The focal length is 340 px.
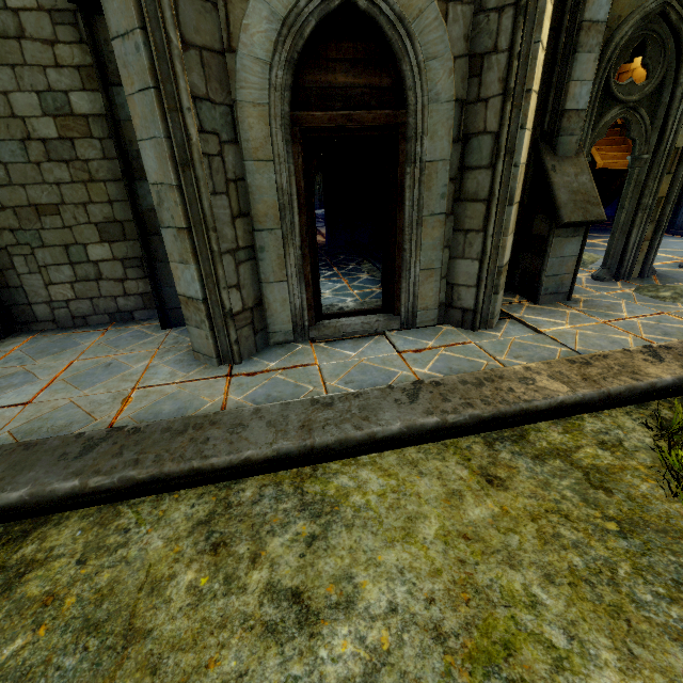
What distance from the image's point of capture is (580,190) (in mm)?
5191

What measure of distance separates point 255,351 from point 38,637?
323 centimetres

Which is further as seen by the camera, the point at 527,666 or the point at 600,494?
the point at 600,494

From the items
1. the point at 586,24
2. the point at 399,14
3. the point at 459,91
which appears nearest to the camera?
the point at 399,14

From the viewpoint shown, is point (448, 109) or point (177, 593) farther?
point (448, 109)

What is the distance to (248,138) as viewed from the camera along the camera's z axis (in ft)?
12.5

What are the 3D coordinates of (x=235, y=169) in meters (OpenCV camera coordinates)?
(-1.20, -1.94, 3.85)

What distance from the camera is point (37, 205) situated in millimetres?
5277

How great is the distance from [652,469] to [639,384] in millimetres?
1092

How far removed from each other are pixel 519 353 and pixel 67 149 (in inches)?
280

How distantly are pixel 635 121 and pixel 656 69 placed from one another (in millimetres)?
699

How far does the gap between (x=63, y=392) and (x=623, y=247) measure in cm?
949

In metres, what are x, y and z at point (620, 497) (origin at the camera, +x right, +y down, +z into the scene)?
(2.04, 1.15, 2.50)

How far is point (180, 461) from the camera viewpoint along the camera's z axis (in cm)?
280

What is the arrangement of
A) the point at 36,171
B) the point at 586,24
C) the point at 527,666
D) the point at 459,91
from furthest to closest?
the point at 36,171
the point at 586,24
the point at 459,91
the point at 527,666

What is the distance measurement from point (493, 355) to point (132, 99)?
15.9 feet

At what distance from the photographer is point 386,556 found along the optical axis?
2.19m

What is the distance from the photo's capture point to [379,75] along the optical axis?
3926mm

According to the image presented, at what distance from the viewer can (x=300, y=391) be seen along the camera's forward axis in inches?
153

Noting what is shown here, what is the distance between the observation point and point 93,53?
14.4 feet

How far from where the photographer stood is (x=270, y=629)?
1855 millimetres

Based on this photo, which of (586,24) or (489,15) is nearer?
(489,15)

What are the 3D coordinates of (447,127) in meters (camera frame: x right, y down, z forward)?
(1.30, -2.62, 4.18)
